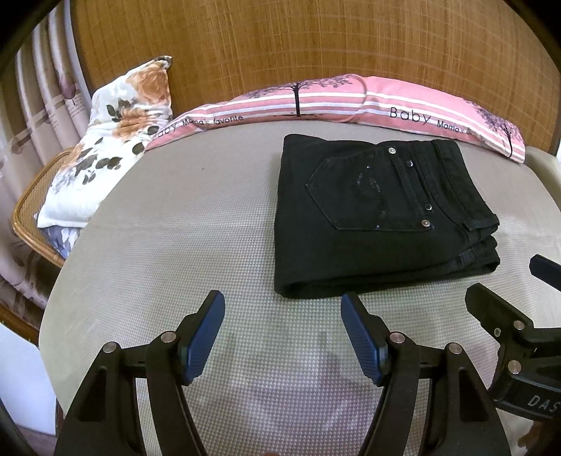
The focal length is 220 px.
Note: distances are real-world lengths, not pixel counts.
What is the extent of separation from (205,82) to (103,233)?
0.519 metres

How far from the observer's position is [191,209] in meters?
0.281

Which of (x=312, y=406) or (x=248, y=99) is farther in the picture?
(x=248, y=99)

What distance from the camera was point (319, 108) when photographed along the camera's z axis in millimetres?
378

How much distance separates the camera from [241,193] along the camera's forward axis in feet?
0.939

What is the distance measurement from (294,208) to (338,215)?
0.045 metres

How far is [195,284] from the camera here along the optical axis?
20.7cm

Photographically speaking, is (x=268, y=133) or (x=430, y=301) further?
(x=268, y=133)

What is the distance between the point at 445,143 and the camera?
205 millimetres

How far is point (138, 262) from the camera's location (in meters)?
0.233

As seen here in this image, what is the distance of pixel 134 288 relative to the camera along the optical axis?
209mm

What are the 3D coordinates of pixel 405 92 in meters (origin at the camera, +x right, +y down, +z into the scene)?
(0.258, -0.303, 0.321)

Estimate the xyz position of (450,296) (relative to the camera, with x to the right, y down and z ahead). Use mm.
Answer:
(168, 59, 161)

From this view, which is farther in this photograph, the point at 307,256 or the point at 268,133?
the point at 268,133

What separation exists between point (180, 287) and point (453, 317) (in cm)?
27.7

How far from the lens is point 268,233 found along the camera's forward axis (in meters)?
0.237

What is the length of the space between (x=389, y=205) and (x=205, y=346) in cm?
20.8

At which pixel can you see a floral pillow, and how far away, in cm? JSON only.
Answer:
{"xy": [116, 133], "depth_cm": 47.8}
